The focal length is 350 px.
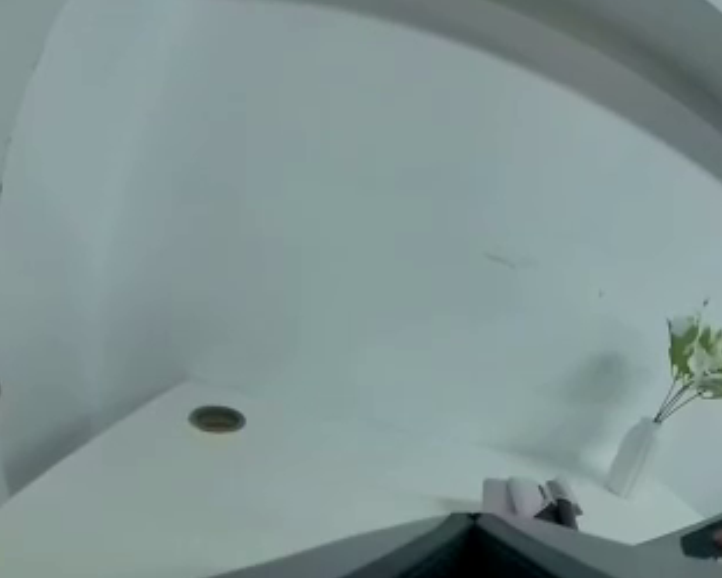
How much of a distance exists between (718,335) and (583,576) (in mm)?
433

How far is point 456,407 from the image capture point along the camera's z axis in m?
0.481

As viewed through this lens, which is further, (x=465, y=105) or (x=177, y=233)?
(x=177, y=233)

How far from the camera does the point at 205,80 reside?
49.8 centimetres

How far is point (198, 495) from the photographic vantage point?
0.941 feet

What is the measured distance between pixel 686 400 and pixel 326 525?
472 mm

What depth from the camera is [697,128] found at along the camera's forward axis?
1.345ft

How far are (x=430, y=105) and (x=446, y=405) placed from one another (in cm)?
42.8

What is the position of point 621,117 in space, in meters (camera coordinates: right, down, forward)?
(0.380, -0.290, 0.429)

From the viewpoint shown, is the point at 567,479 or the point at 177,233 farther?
the point at 177,233

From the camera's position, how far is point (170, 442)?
14.08 inches

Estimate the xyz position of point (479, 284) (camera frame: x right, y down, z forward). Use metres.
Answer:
(0.162, -0.009, 0.469)

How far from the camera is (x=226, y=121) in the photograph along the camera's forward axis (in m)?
0.497

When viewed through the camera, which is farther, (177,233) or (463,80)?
(177,233)

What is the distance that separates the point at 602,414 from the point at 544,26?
0.638 m

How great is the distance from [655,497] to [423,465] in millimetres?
393

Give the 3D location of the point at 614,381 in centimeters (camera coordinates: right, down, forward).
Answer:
(40.2, 14.5, 45.1)

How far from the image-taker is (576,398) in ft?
1.509

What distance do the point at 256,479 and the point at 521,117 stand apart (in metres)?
0.561

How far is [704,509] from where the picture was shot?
427 millimetres

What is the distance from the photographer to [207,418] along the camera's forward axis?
0.424 metres
